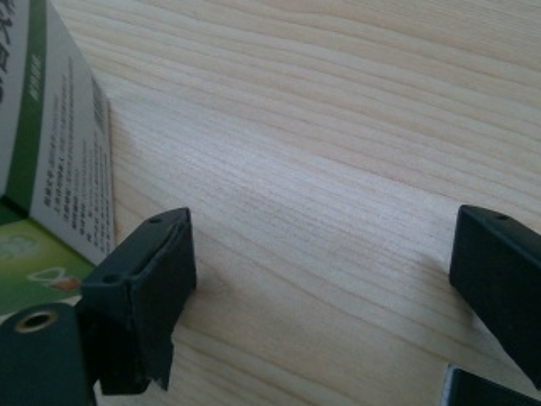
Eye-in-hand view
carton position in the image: 19,127
